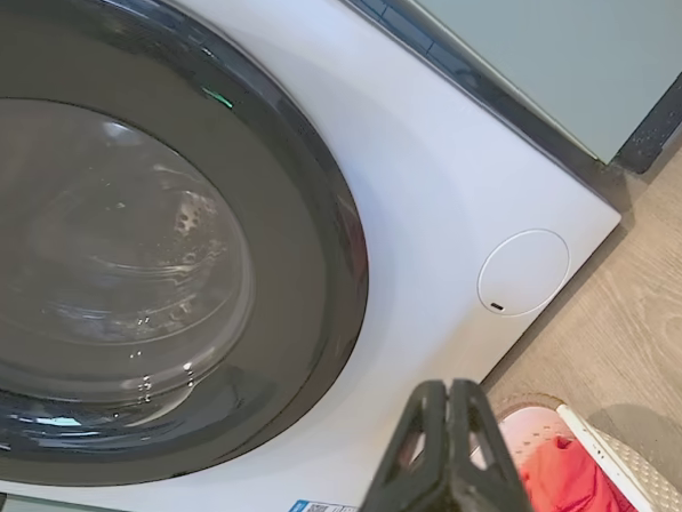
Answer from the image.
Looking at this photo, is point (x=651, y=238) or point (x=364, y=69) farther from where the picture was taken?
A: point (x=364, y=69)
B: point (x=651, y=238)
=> B
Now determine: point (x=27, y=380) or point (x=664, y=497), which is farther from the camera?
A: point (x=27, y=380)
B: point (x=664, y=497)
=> A
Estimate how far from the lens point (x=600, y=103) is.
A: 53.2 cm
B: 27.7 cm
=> A
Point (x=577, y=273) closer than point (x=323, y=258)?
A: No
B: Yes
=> A
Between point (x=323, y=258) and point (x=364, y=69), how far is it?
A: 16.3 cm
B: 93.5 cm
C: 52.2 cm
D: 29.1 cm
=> A
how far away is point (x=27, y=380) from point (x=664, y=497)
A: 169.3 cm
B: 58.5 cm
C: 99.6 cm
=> B
